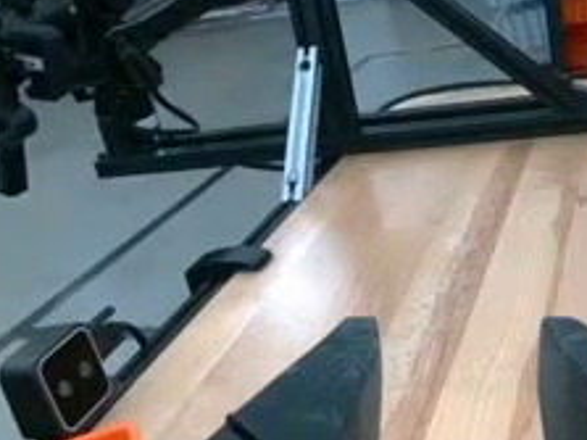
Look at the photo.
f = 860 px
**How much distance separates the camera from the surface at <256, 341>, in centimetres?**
50.2 cm.

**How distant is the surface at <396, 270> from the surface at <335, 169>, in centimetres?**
23.7 cm.

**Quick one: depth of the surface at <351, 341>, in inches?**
3.8 in.

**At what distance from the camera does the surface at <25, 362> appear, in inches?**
16.9 in.

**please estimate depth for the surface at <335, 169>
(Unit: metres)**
0.771 m.

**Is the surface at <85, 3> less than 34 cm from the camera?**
No.

